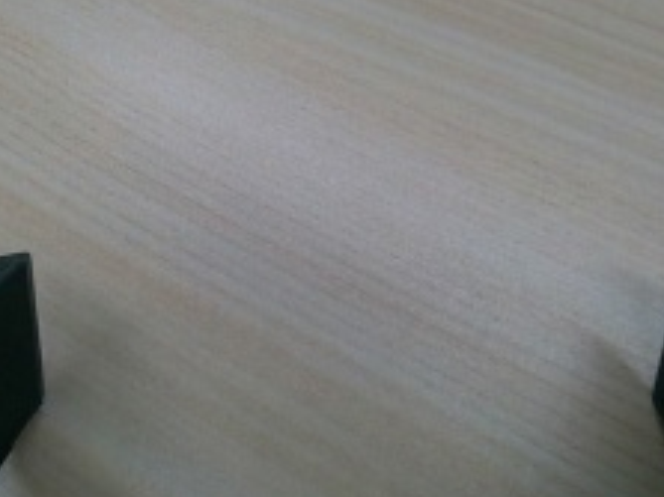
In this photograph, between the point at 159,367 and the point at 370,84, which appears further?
the point at 370,84

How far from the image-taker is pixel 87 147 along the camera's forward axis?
0.114 meters

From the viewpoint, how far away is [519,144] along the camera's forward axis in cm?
12.2

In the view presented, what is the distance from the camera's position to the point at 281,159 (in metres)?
0.116

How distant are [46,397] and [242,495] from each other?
33 millimetres

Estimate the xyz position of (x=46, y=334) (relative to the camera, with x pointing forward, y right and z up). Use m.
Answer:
(0.099, -0.045, -0.014)

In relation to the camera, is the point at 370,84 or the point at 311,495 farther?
the point at 370,84

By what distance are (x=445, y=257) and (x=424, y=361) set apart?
0.061 ft

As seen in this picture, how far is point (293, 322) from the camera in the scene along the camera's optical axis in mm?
104

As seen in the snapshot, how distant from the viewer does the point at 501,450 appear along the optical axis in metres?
0.098

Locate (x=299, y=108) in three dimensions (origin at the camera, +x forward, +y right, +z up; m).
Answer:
(0.122, -0.006, 0.026)

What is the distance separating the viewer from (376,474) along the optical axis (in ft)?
0.311

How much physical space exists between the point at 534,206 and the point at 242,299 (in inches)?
2.10

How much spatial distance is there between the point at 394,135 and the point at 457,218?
0.020 m

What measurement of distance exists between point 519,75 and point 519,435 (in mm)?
69

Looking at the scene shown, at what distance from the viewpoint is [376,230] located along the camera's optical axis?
11.2 cm

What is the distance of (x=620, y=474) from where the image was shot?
0.098m

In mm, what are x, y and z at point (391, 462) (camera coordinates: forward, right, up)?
(96, 8, -31)

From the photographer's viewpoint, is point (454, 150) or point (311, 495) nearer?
point (311, 495)

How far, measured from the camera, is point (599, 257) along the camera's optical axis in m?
0.113
